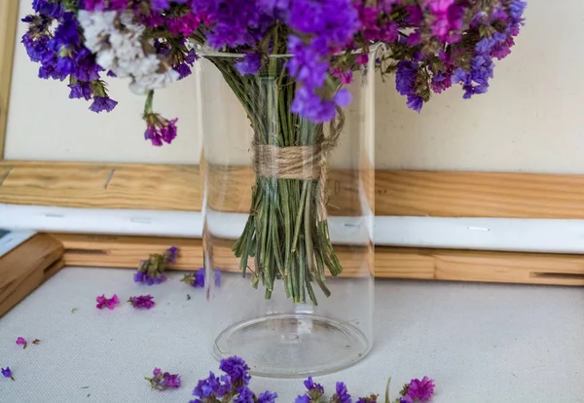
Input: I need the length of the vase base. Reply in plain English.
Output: I'd say 10.0 cm.
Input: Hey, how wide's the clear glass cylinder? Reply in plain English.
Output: Something like 10.8 cm.
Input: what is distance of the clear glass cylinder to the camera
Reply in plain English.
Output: 67.8 cm from the camera.
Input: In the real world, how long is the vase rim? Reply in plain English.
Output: My estimate is 11.1 cm.
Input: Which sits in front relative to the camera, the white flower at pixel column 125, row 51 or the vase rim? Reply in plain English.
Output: The white flower, it seems.
